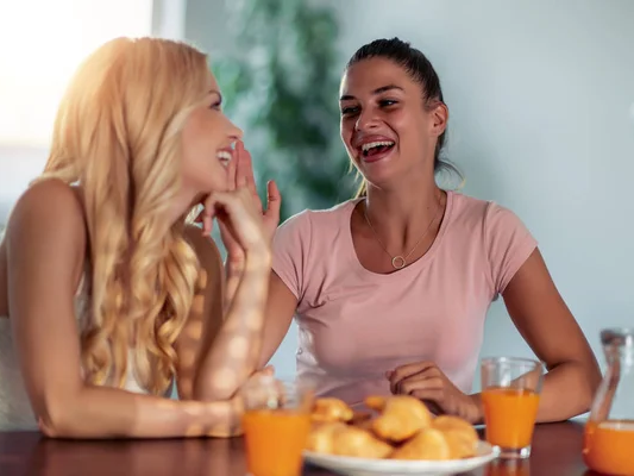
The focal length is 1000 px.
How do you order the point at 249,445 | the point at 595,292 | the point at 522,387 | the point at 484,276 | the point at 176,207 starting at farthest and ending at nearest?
the point at 595,292 → the point at 484,276 → the point at 176,207 → the point at 522,387 → the point at 249,445

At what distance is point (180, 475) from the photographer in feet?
3.73

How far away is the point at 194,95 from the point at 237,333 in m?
0.39

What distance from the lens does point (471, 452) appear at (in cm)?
115

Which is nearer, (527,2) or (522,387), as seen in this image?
(522,387)

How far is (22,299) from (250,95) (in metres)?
2.35

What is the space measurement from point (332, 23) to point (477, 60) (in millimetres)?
553

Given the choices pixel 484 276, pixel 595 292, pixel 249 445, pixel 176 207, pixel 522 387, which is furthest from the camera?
pixel 595 292

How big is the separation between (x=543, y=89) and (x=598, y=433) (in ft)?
8.37

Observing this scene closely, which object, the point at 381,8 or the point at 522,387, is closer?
the point at 522,387

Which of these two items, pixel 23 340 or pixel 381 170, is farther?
pixel 381 170

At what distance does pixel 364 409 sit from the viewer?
1429 millimetres

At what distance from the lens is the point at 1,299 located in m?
1.57

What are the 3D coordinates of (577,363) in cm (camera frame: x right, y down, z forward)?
(48, 23, 186)

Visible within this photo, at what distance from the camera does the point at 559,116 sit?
11.8 feet

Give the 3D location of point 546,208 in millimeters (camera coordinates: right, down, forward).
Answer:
(829, -105, 3615)

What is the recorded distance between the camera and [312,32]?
366 centimetres

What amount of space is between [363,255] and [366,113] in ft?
0.99

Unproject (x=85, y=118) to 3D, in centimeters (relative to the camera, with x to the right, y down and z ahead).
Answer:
(-36, -19, 155)

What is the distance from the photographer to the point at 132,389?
1.61 meters

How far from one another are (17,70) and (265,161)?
0.93 m

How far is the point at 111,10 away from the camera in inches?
142

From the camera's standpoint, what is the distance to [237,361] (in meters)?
1.57
